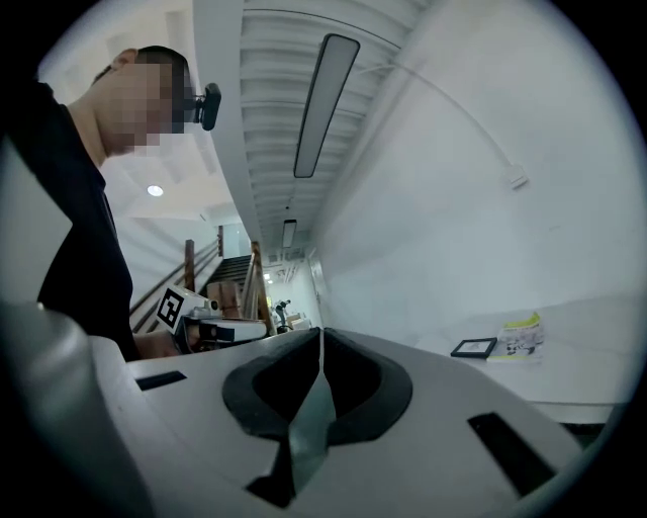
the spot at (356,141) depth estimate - 1.38 metres.
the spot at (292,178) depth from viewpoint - 1.87 metres.
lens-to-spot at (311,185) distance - 2.11 metres.
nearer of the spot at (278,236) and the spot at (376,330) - The spot at (376,330).
